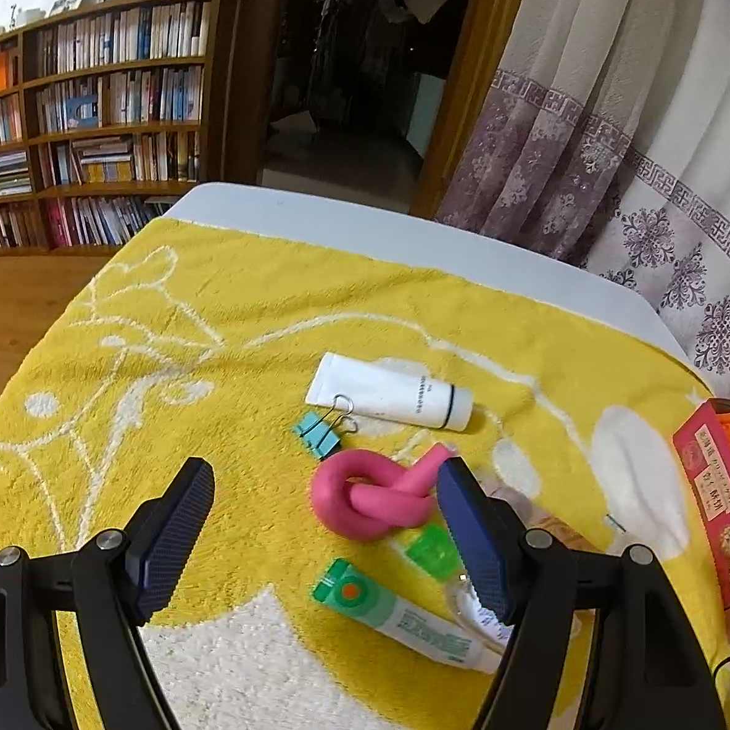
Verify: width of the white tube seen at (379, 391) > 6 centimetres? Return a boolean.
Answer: False
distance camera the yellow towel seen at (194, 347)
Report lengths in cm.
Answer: 24.5 centimetres
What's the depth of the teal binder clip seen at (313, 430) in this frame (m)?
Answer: 0.209 metres
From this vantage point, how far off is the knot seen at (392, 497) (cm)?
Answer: 16.7 centimetres
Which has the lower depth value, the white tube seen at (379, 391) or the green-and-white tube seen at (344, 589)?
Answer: The green-and-white tube
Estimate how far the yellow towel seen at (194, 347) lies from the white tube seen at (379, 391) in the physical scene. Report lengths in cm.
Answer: 12.5 centimetres
